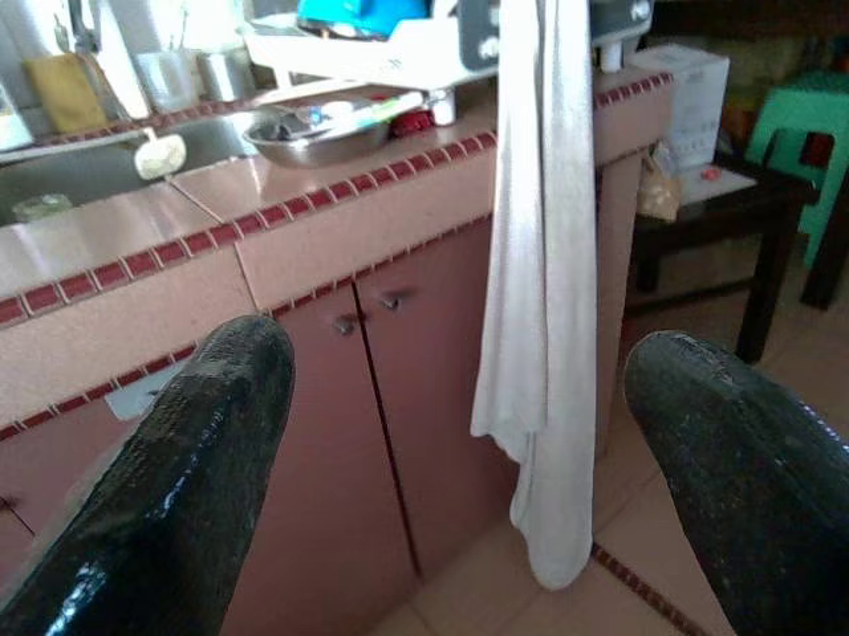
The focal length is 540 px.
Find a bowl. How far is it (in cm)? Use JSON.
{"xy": [334, 146], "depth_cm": 46.5}
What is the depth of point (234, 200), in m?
0.429
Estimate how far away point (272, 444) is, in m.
0.087
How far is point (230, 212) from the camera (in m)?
0.409
